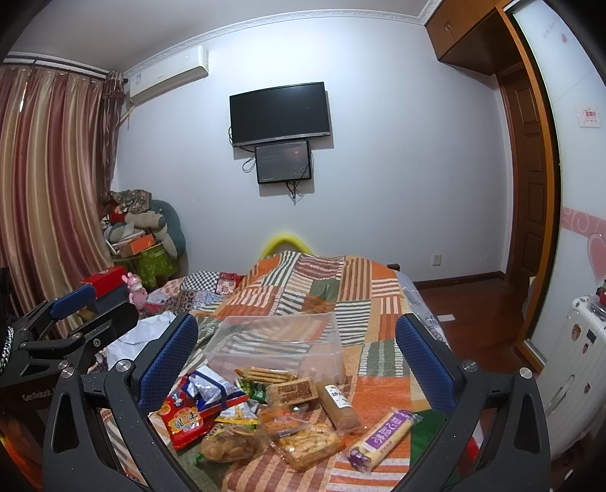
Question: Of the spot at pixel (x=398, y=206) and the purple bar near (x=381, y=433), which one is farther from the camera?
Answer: The spot at pixel (x=398, y=206).

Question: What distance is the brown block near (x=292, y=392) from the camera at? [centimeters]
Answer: 31.3 centimeters.

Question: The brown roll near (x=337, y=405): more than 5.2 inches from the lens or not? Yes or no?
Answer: Yes.

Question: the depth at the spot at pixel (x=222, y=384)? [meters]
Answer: 0.305 meters.

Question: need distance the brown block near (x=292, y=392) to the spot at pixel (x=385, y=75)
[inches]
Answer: 80.5 inches.

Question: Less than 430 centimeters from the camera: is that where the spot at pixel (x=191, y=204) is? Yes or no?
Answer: Yes.

